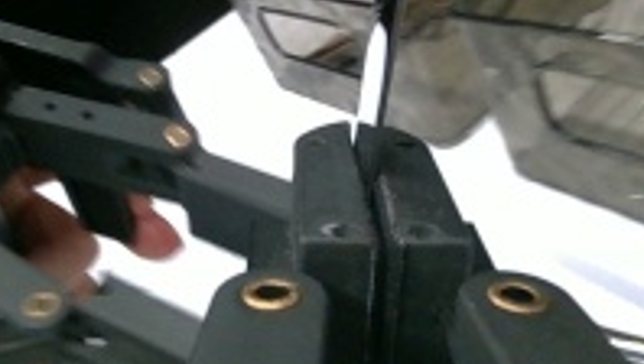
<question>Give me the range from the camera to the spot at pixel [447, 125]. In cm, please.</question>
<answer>30.5 centimetres from the camera.</answer>
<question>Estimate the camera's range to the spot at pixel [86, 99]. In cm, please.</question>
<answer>Maybe 16.7 centimetres.</answer>
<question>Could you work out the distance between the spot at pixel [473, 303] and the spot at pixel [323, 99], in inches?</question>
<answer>Somewhere around 12.3 inches.</answer>
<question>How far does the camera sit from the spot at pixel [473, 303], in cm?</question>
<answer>It's about 6.9 centimetres away.</answer>
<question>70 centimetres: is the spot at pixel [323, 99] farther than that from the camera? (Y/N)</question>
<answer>N</answer>
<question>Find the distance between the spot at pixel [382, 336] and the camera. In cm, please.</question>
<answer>8.2 centimetres, roughly.</answer>
